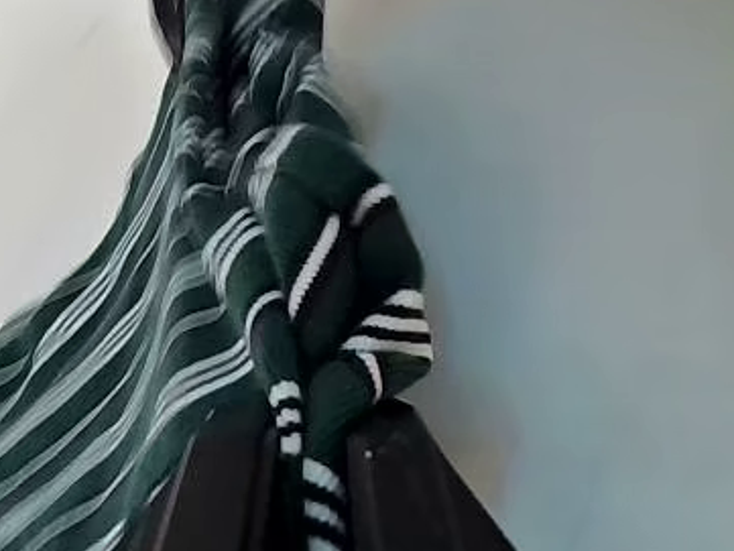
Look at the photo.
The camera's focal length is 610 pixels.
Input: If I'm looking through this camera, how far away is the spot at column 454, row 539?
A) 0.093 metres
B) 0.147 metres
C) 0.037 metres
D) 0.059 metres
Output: D)
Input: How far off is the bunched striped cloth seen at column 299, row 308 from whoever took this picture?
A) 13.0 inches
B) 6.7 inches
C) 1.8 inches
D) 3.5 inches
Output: D)
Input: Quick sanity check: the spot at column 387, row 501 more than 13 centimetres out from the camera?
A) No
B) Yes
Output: A)
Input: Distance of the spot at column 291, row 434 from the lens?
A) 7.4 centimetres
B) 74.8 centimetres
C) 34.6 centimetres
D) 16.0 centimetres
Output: A)
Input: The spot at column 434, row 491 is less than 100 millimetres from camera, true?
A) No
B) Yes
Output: B)
